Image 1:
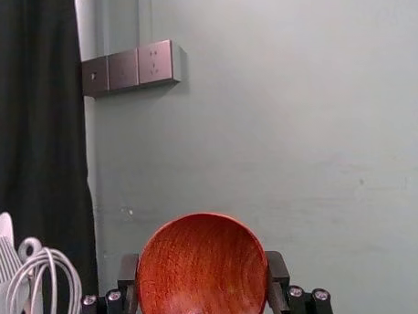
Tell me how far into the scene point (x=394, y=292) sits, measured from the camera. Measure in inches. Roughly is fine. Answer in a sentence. Relative to the camera, point (x=394, y=292) sits at a depth of 25 inches.
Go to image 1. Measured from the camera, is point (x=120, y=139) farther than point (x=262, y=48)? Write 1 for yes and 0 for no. 1
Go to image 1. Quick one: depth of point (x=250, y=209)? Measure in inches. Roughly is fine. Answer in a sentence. From where the picture was taken, point (x=250, y=209) is about 29 inches away.
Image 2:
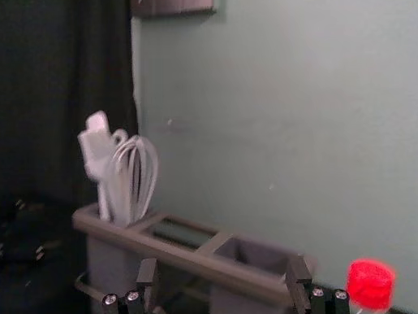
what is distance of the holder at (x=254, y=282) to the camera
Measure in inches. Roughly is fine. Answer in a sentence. The photo places the holder at (x=254, y=282) at a depth of 9 inches.
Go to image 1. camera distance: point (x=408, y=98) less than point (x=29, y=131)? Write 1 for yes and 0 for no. 1
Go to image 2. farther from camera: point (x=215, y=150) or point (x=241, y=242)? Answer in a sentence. Between point (x=215, y=150) and point (x=241, y=242), the greater distance from the camera belongs to point (x=215, y=150).
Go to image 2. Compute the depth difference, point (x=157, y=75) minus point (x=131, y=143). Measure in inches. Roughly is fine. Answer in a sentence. Along the optical axis, point (x=157, y=75) is offset behind point (x=131, y=143) by 24 inches.
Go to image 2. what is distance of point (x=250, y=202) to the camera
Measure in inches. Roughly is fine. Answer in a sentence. The range from the camera to point (x=250, y=202) is 34 inches.
